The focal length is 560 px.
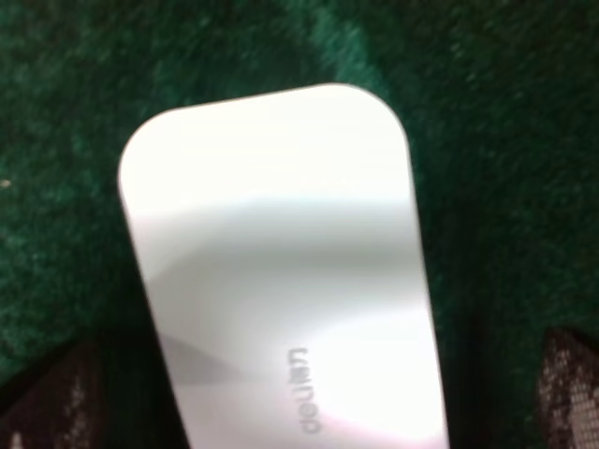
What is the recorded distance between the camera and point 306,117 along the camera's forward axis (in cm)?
10.9

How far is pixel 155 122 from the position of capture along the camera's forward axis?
0.360 feet

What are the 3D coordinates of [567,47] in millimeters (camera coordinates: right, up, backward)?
(61, 41, -129)

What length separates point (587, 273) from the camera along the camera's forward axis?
145mm

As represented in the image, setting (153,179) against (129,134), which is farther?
(129,134)

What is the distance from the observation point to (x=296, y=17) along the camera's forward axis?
0.422ft

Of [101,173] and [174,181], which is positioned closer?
[174,181]

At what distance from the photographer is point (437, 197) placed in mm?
140

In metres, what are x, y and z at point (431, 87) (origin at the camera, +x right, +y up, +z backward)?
(0.031, 0.033, -0.132)

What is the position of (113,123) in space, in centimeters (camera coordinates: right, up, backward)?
(-4.4, 2.5, -13.7)

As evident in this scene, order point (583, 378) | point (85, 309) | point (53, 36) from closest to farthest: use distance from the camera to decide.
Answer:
point (583, 378) < point (53, 36) < point (85, 309)

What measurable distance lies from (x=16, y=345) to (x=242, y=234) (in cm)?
8.5

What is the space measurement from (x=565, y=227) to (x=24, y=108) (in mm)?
135

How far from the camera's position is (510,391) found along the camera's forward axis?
15.7 centimetres

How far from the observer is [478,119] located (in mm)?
134

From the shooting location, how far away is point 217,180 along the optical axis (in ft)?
0.367

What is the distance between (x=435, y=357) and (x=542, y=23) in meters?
0.078

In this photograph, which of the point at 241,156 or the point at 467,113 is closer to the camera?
the point at 241,156

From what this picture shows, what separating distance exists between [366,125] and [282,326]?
0.045 metres

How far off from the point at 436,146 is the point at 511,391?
2.85 inches

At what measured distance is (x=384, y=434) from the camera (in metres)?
0.127

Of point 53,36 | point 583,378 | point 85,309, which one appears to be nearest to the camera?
point 583,378

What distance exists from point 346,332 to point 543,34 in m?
0.080
